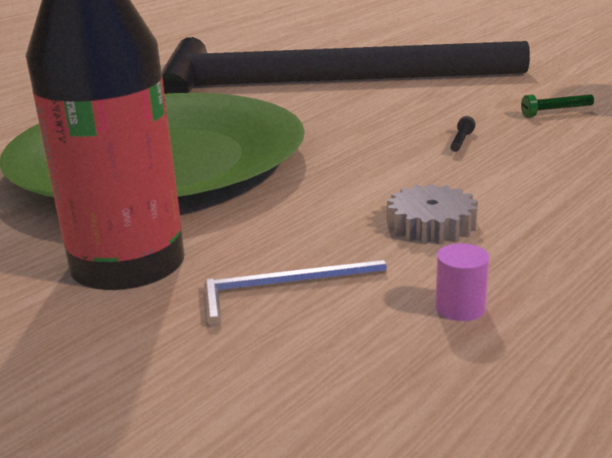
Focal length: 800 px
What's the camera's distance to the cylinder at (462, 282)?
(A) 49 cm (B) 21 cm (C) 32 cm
C
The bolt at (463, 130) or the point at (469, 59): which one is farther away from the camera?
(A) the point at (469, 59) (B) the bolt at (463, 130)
A
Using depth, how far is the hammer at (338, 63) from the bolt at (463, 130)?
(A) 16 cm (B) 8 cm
A
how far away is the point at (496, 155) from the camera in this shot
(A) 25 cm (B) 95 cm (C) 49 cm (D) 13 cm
C
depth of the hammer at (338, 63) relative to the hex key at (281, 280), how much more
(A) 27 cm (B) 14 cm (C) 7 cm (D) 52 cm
A
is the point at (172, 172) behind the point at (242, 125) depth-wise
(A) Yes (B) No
B
